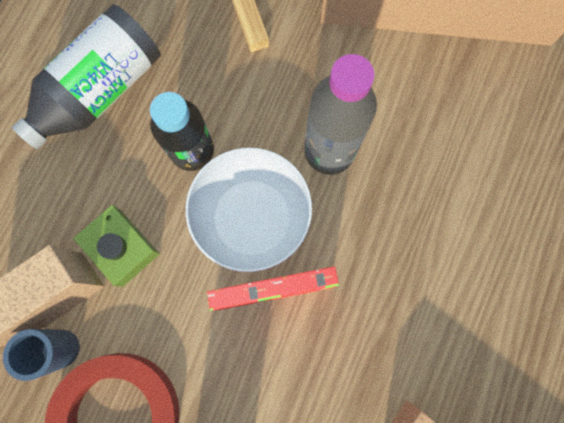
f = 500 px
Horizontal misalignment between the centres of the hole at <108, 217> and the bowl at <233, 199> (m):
0.134 m
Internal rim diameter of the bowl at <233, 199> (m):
0.109 m
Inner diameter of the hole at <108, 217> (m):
0.006 m
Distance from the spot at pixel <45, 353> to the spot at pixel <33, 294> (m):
0.087 m
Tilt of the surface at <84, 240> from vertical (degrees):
90 deg
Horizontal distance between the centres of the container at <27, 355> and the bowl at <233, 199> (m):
0.221 m
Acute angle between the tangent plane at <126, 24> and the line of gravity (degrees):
76 deg
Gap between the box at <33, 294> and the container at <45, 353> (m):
0.005 m
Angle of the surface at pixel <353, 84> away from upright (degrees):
90 deg
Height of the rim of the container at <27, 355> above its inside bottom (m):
0.057 m
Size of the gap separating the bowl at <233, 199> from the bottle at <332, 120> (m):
0.024 m
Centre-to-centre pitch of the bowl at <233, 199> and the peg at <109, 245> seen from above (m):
0.131 m
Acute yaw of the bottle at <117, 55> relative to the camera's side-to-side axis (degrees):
48 deg
